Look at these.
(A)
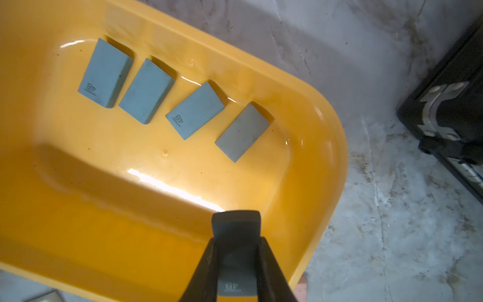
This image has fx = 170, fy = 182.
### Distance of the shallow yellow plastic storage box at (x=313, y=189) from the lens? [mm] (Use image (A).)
roughly 119 mm

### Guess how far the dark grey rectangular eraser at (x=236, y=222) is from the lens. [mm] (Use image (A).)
roughly 85 mm

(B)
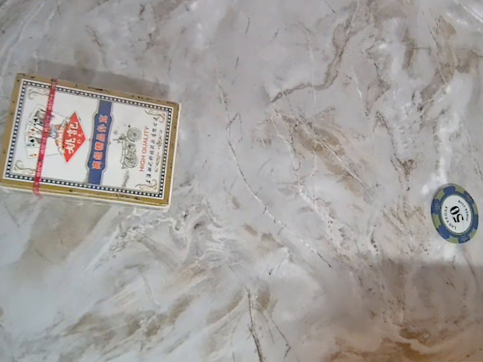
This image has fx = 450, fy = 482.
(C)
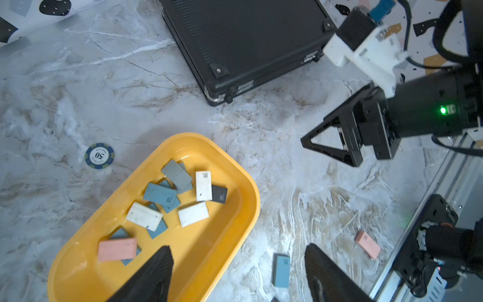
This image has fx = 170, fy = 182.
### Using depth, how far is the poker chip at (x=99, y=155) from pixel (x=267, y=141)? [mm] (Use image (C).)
roughly 284 mm

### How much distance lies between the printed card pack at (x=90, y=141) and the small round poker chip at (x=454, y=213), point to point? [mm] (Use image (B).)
roughly 250 mm

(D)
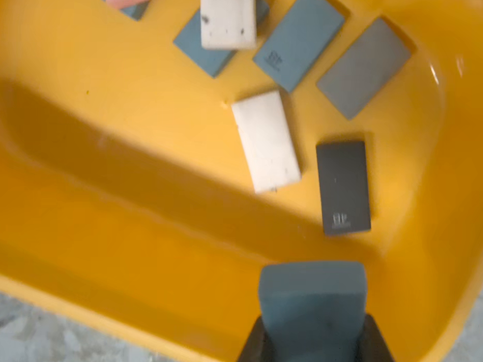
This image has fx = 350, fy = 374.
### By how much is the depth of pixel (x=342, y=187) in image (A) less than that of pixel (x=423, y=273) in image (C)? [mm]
225 mm

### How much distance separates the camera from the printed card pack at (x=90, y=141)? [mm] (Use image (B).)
roughly 253 mm

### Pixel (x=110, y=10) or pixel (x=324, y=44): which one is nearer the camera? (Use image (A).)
pixel (x=110, y=10)

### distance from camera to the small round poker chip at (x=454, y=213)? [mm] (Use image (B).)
roughly 321 mm

